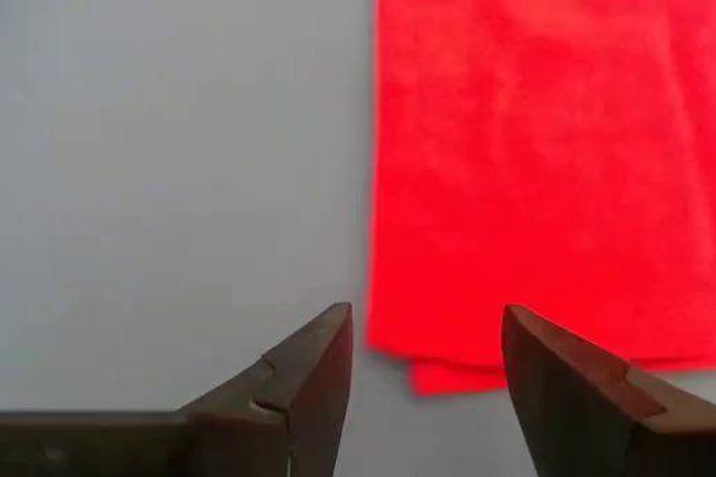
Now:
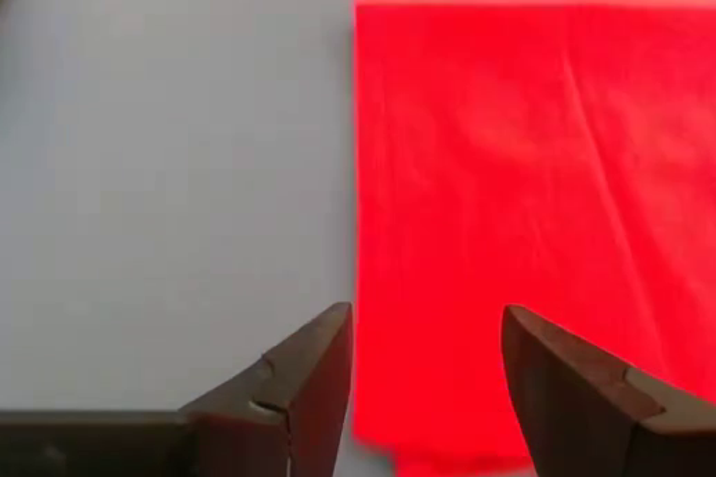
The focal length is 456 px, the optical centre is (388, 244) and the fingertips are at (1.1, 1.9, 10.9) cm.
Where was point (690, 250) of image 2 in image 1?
out of view
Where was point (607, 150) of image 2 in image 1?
[682, 22]
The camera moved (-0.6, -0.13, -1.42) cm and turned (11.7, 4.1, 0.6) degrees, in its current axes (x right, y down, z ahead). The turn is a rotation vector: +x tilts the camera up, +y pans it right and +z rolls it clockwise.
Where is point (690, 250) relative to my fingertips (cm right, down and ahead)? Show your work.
In image 1: out of view, so can't triangulate
Estimated depth ~ 17.7 cm
Right of the camera ~ 11.9 cm
Down from the camera ~ 0.3 cm
Offset = (right, down, depth) - fingertips = (11.9, 0.3, 17.7) - (1.1, 1.9, 10.9) = (10.8, -1.6, 6.8) cm
Between the fingers? no
